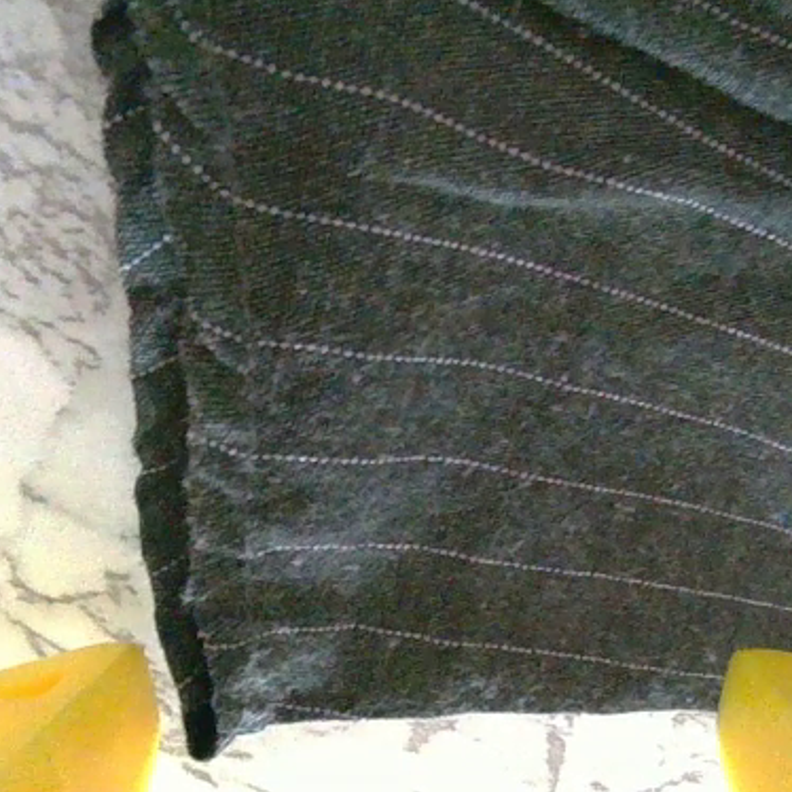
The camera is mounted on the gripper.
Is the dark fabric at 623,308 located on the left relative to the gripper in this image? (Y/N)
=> N.
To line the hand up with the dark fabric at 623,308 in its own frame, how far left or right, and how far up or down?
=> You'd move 2.2 cm right and 3.7 cm up.
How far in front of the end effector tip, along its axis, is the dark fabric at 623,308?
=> That'd be 2.5 cm.
